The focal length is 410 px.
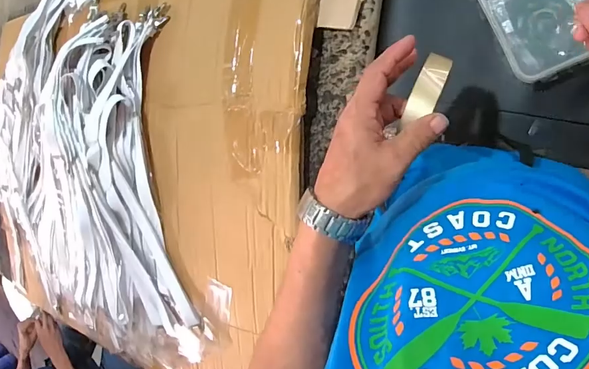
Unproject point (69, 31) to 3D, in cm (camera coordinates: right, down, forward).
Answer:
(-48.8, -30.0, 71.3)

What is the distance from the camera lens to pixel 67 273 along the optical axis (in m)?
0.792

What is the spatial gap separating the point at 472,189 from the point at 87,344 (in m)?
1.207

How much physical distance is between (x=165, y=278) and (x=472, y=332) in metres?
0.587

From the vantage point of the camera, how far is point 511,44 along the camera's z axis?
422mm

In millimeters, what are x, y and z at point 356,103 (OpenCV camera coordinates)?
(48, -64, 316)

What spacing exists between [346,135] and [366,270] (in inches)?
4.58

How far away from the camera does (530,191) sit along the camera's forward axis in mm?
301

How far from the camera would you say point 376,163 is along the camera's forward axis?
12.25 inches

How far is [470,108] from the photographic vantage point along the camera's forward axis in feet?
1.622

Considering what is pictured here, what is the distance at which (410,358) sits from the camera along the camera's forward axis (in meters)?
0.222

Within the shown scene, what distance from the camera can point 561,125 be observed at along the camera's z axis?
461 millimetres

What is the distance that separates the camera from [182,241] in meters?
0.683

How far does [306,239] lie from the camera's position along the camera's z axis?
1.087 ft

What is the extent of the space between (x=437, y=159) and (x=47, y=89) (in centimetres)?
66.3

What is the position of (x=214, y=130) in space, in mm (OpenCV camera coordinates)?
(-122, -80, 607)

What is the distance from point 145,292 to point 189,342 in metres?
0.122
